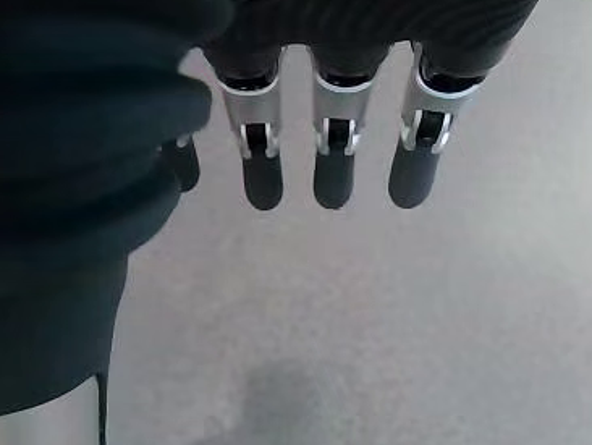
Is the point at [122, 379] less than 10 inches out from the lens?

no

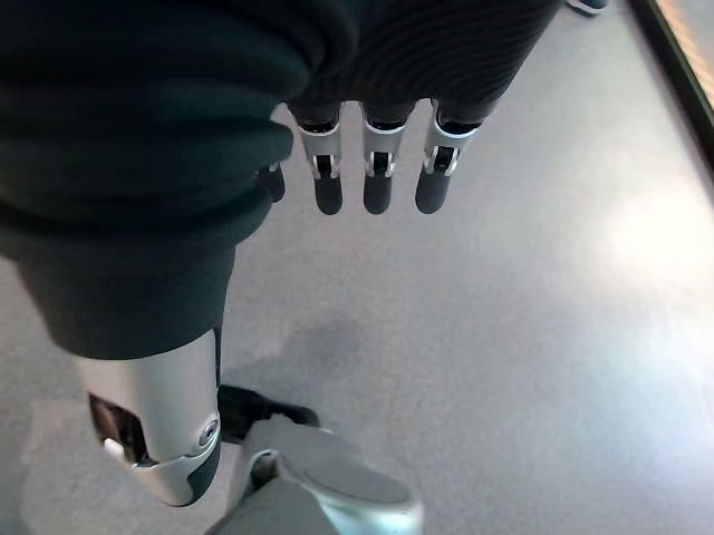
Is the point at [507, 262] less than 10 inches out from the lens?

no

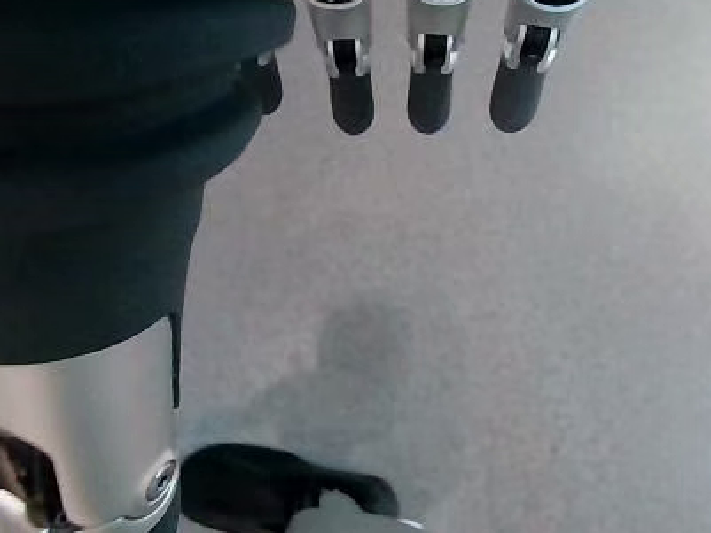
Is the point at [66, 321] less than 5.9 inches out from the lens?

yes

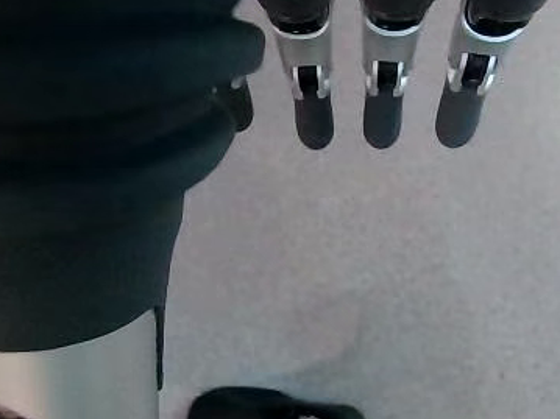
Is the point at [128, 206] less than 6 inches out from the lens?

yes

